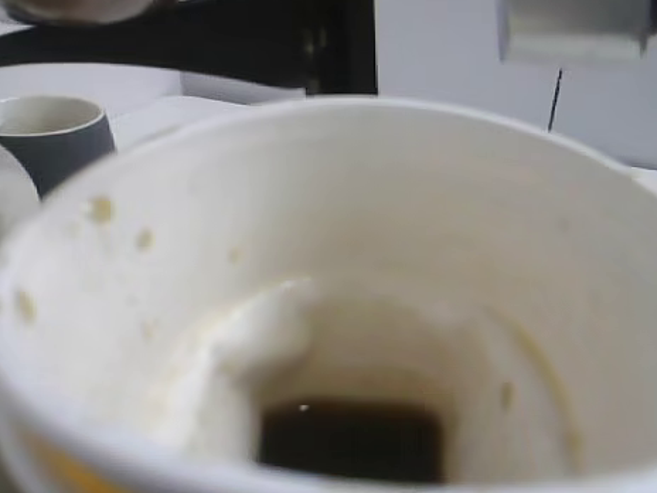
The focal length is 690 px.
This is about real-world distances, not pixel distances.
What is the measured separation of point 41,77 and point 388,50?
1.020ft

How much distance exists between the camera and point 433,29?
632 millimetres

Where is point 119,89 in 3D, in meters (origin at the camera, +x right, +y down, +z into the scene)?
(-0.207, -0.155, 0.697)

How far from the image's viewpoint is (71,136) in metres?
0.395

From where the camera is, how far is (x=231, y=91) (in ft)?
2.531

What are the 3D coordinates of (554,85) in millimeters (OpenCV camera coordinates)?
(195, -139, 601)

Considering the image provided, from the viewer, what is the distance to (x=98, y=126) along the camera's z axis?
0.415 m

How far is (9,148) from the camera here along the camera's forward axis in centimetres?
38.6

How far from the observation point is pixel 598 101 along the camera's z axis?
58.7 cm

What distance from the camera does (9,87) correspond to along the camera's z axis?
57.8cm

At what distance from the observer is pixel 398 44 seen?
0.654 meters

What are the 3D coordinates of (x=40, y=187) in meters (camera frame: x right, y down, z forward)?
(-0.159, -0.033, 0.390)

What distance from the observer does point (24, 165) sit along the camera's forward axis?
38.7cm

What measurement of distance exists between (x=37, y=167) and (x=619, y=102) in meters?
0.451
